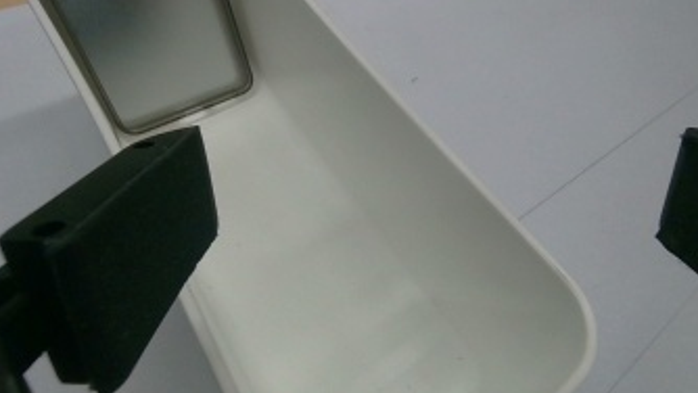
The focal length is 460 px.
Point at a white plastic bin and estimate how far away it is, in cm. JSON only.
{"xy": [389, 316], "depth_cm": 21.6}
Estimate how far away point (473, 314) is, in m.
0.193
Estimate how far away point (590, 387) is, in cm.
21.5
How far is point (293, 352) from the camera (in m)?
0.201
